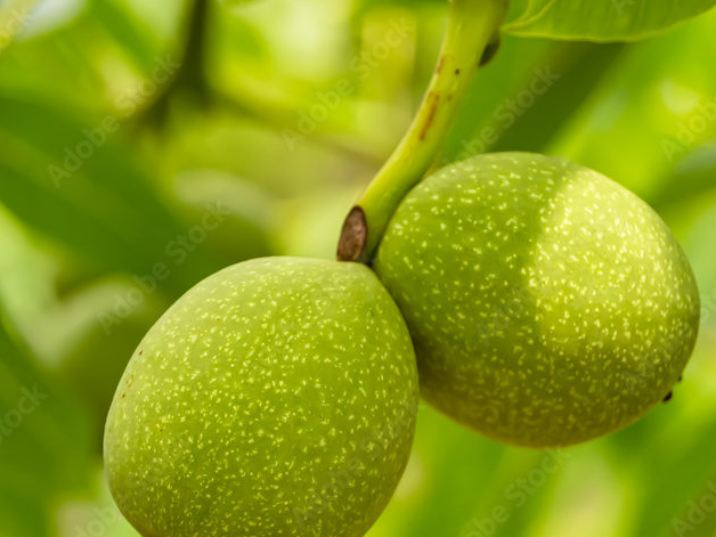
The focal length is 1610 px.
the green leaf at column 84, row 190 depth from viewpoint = 12.1 inches
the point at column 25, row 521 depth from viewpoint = 12.2 inches
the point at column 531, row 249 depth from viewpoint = 9.1 inches
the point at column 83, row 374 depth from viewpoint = 12.8 inches
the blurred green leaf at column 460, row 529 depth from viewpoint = 13.0 inches
